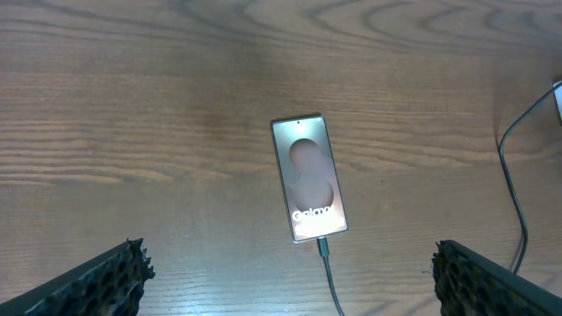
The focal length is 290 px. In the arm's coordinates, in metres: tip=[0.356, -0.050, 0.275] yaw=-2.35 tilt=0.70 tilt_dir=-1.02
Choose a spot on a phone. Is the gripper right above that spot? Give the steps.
Phone: pixel (301, 140)
Where the gripper would land: (238, 230)
Error right in the picture: about 0.079 m
Error up in the picture: about 0.120 m
Picture right, in the arm's axes = (cos(yaw), sin(yaw)) = (cos(-2.35), sin(-2.35)) = (-0.703, -0.711)
Picture up, in the arm's axes = (-sin(yaw), cos(yaw)) = (0.711, -0.703)
Move = error right * picture right + error up * picture up = 0.079 * (-0.703, -0.711) + 0.120 * (0.711, -0.703) = (0.030, -0.141) m
New position = tip + move = (0.356, -0.050) + (0.030, -0.141) = (0.386, -0.191) m
Distance to move = sqrt(0.030^2 + (-0.141)^2) = 0.144 m
Lined up (within 0.02 m)? 0.144 >= 0.02, so no
